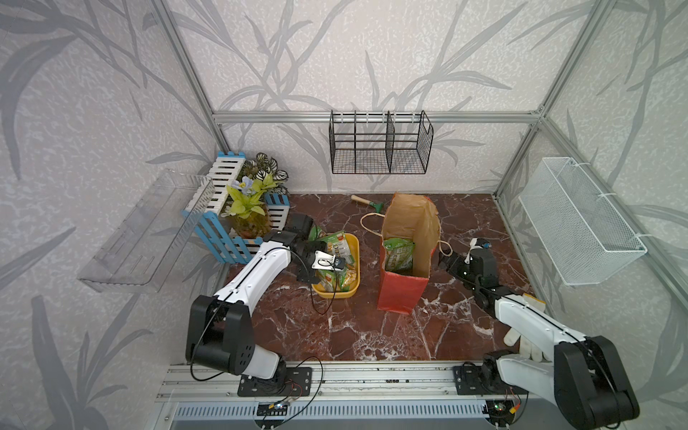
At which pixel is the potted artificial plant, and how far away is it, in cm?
(249, 207), 85.1 cm
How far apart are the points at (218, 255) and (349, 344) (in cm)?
57.3
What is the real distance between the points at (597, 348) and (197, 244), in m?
1.078
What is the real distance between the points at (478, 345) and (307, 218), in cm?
65.3
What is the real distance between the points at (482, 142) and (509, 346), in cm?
75.2
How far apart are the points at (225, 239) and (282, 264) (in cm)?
41.9
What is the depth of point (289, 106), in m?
0.951
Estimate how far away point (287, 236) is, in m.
0.623
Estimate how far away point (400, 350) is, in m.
0.808
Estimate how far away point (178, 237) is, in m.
0.641
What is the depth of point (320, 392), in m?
0.736
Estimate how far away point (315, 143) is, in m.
1.075
